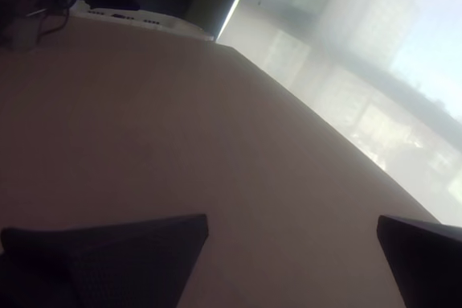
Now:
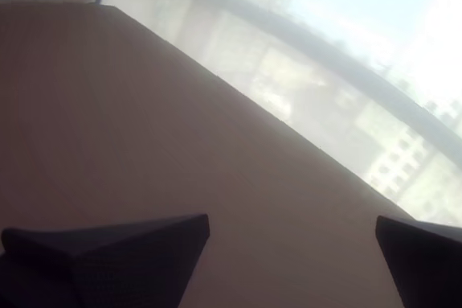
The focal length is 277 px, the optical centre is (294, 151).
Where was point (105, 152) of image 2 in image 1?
[239, 185]
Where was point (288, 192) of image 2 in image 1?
hidden
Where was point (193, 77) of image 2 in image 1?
[313, 128]
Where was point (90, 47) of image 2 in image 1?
[215, 84]
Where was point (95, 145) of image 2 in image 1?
[228, 176]
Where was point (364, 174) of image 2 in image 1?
hidden
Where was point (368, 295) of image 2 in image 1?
out of view
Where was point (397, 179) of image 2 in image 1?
out of view
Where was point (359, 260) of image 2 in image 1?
out of view
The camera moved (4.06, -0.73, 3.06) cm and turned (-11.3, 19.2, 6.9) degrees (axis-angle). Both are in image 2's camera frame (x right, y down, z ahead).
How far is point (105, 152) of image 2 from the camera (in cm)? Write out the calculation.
Match in image 1: (239, 185)
Lens distortion: too large to triangulate
Depth ≈ 24.5 cm
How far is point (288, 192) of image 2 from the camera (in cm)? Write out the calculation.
Match in image 1: hidden, so can't triangulate
Depth ≈ 37.3 cm
